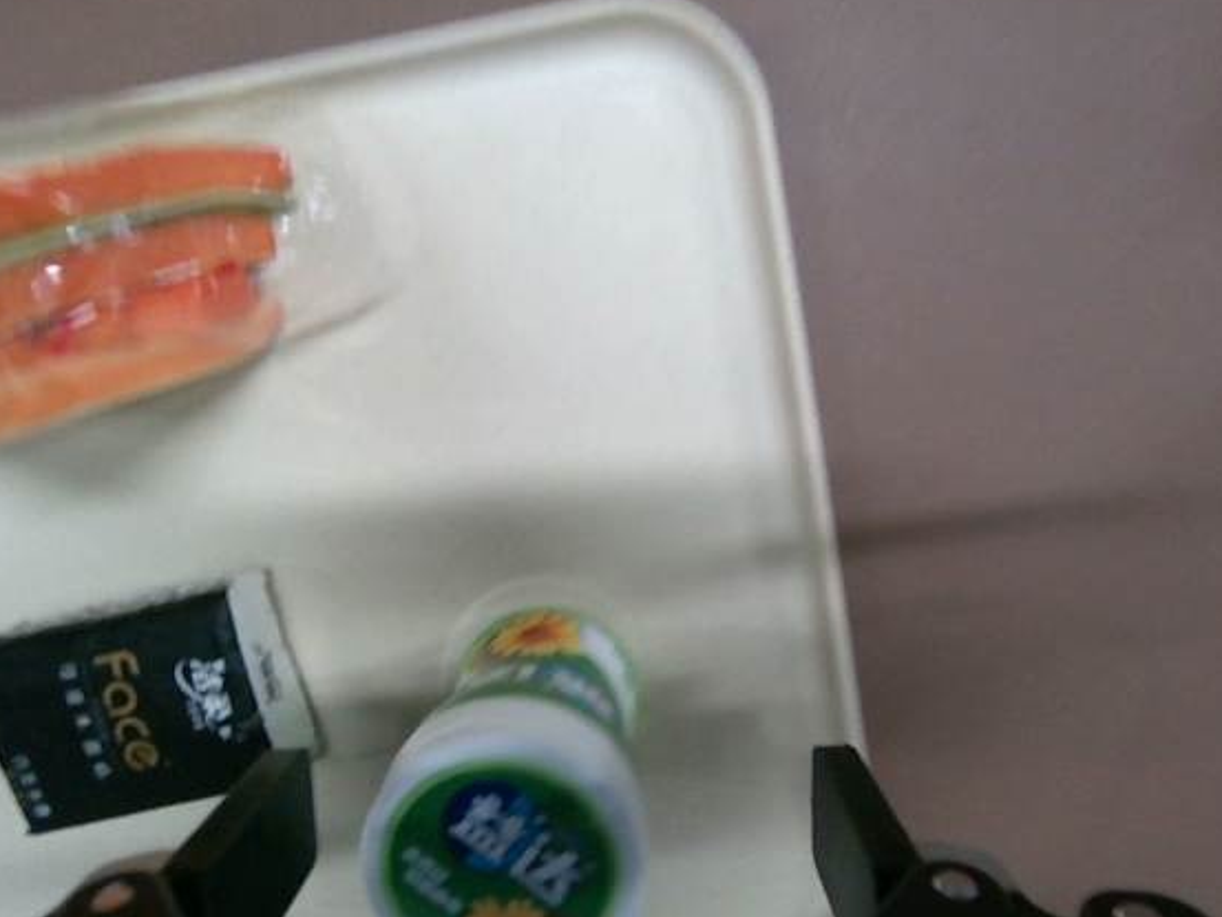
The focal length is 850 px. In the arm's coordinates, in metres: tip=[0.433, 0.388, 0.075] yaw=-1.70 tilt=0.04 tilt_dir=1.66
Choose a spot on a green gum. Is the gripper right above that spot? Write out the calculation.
Green gum: at (509, 805)
Where the gripper would land: (573, 742)
Error right in the picture ≈ -0.012 m
Error up in the picture ≈ -0.010 m
Picture right, in the arm's axes = (cos(yaw), sin(yaw)) = (cos(-1.70), sin(-1.70)) = (-0.129, -0.992)
Picture up, in the arm's axes = (-sin(yaw), cos(yaw)) = (0.992, -0.129)
Move = error right · picture right + error up · picture up = -0.012 · (-0.129, -0.992) + (-0.010) · (0.992, -0.129) = (-0.008, 0.013) m
Target = tip + move = (0.433, 0.388) + (-0.008, 0.013) = (0.425, 0.401) m
Length of the move = √((-0.008)² + 0.013²) = 0.015 m
Lined up (within 0.02 m)? 0.015 < 0.02, so yes
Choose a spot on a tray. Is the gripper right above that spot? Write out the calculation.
Tray: at (661, 394)
Where the gripper would land: (573, 742)
Error right in the picture ≈ 0.016 m
Error up in the picture ≈ 0.061 m
Picture right, in the arm's axes = (cos(yaw), sin(yaw)) = (cos(-1.70), sin(-1.70)) = (-0.129, -0.992)
Picture up, in the arm's axes = (-sin(yaw), cos(yaw)) = (0.992, -0.129)
Move = error right · picture right + error up · picture up = 0.016 · (-0.129, -0.992) + 0.061 · (0.992, -0.129) = (0.058, -0.024) m
Target = tip + move = (0.433, 0.388) + (0.058, -0.024) = (0.491, 0.364) m
Length of the move = √(0.058² + (-0.024)²) = 0.063 m
Lined up (within 0.02 m)? 0.063 ≥ 0.02, so no
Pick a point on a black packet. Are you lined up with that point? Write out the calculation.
Black packet: at (142, 694)
Where the gripper would land: (573, 742)
Error right in the picture ≈ -0.114 m
Error up in the picture ≈ -0.010 m, ignoring height (the point only appears above the landing spot because of the viewpoint)
Picture right, in the arm's axes = (cos(yaw), sin(yaw)) = (cos(-1.70), sin(-1.70)) = (-0.129, -0.992)
Picture up, in the arm's axes = (-sin(yaw), cos(yaw)) = (0.992, -0.129)
Move = error right · picture right + error up · picture up = -0.114 · (-0.129, -0.992) + (-0.010) · (0.992, -0.129) = (0.005, 0.114) m
Target = tip + move = (0.433, 0.388) + (0.005, 0.114) = (0.438, 0.502) m
Length of the move = √(0.005² + 0.114²) = 0.114 m
Lined up (within 0.02 m)? 0.114 ≥ 0.02, so no
